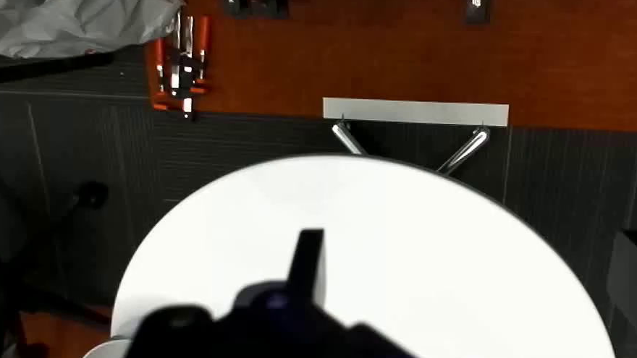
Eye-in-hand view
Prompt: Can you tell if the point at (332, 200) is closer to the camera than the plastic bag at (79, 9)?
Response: Yes.

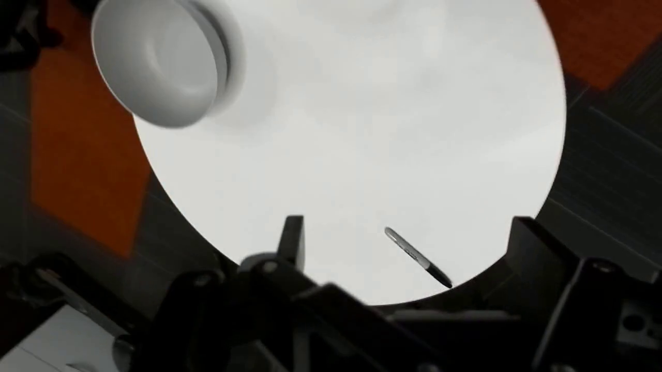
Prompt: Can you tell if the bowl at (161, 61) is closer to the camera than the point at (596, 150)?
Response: Yes.

